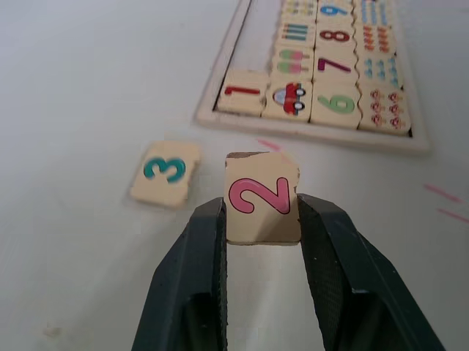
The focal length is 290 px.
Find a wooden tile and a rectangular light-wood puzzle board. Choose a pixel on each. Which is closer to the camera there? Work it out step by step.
Wooden tile: at (261, 180), depth ≈ 10.1 cm
Rectangular light-wood puzzle board: at (306, 69), depth ≈ 18.5 cm
Comparison: 10.1 < 18.5
Answer: wooden tile
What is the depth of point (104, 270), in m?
0.118
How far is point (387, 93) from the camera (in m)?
0.172
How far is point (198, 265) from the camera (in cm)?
6.3
